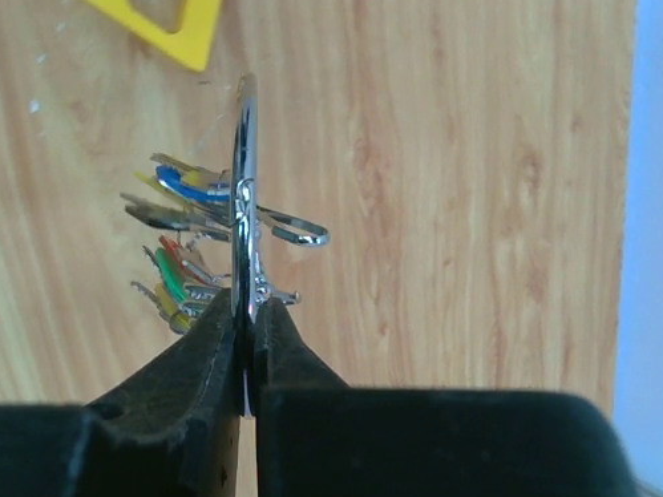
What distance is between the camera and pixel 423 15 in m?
0.442

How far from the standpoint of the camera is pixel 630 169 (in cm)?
63.9

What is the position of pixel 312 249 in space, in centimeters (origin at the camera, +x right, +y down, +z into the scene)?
(-1.5, 0.0, 43.0)

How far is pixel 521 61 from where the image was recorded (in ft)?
1.681

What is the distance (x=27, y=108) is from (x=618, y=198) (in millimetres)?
583

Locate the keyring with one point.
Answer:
(245, 174)

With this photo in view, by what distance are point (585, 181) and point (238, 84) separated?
1.297 feet

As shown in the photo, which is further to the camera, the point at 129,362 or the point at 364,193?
the point at 364,193

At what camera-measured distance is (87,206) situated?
1.082 feet

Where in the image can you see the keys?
(182,254)

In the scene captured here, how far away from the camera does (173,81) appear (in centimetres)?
34.4

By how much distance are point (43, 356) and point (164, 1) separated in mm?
228

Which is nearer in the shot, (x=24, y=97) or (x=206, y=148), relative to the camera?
(x=24, y=97)

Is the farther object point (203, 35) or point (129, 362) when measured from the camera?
point (129, 362)

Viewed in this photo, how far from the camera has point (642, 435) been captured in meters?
0.711

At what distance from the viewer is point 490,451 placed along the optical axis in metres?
0.033

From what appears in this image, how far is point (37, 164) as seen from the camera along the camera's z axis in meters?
0.309

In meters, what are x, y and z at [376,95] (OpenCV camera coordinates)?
(0.033, -0.116, 0.433)
